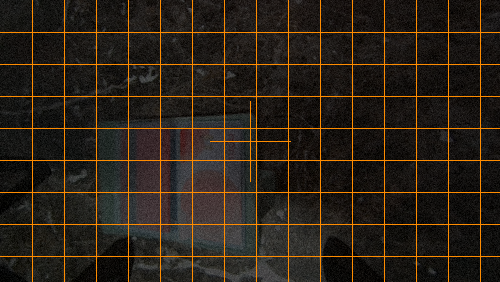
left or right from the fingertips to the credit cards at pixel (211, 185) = left
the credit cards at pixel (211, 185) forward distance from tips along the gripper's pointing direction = 7.5 cm
